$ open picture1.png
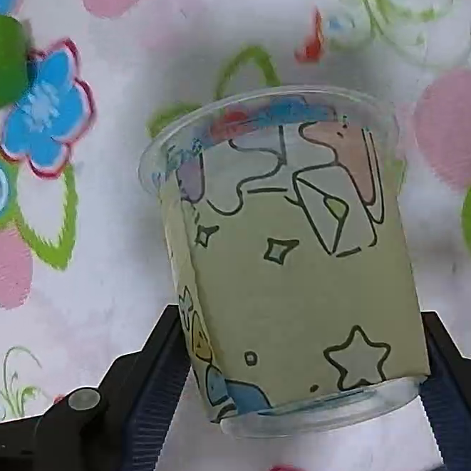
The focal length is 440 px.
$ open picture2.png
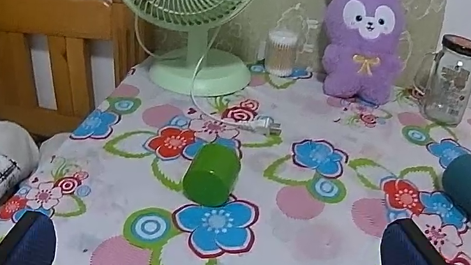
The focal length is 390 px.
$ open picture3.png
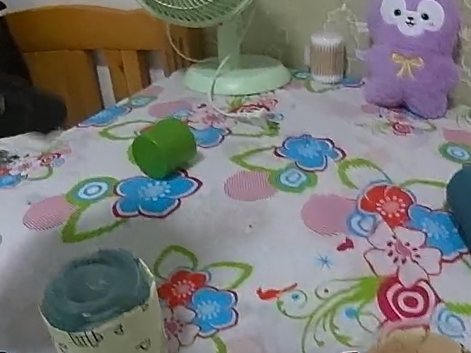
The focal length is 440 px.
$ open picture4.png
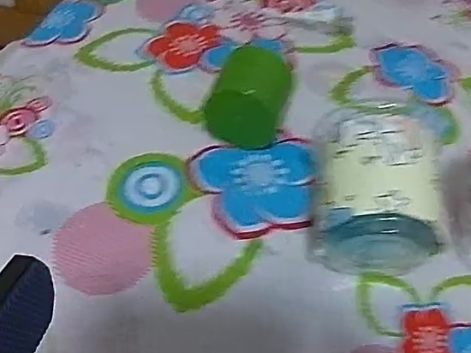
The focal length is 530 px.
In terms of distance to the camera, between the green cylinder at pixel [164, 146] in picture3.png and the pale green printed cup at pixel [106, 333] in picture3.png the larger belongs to the green cylinder.
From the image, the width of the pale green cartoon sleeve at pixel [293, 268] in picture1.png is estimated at 0.052m.
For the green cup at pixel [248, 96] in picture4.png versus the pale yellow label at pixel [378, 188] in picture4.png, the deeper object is the green cup.
